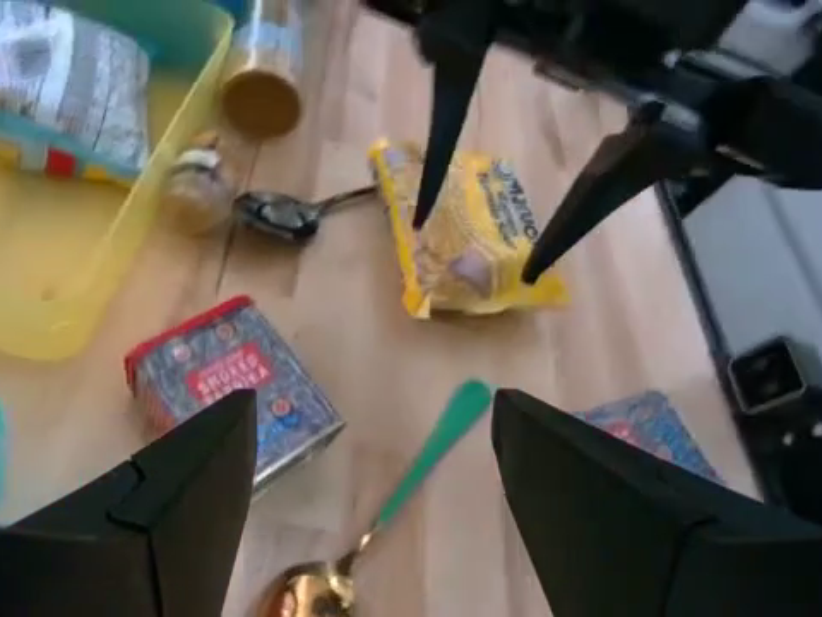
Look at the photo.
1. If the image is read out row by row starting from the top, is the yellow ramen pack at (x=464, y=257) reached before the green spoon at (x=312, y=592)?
Yes.
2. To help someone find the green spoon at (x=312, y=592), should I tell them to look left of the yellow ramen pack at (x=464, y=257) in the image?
Yes.
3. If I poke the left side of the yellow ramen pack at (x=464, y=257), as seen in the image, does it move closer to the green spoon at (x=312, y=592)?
No.
